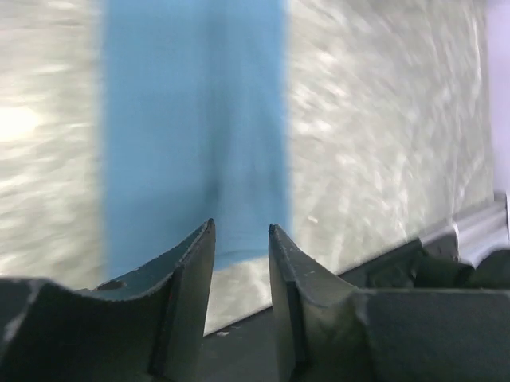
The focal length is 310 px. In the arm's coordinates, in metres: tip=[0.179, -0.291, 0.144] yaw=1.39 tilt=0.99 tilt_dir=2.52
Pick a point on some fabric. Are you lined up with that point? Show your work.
Fabric: pixel (194, 150)
Going straight down, the gripper lands at: (162, 210)
Gap right in the image ~ 0.026 m
Gap up in the image ~ 0.052 m
Image right, in the arm's axes = (cos(yaw), sin(yaw)) = (cos(1.39), sin(1.39)) = (0.180, 0.984)
Image up, in the arm's axes = (-sin(yaw), cos(yaw)) = (-0.984, 0.180)
Move = gap right * image right + gap up * image up = 0.026 * (0.180, 0.984) + 0.052 * (-0.984, 0.180) = (-0.046, 0.035) m
Target = tip + move = (0.179, -0.291) + (-0.046, 0.035) = (0.133, -0.256) m
Distance to move = sqrt((-0.046)**2 + 0.035**2) = 0.058 m
Lined up (within 0.02 m)? 0.058 >= 0.02, so no
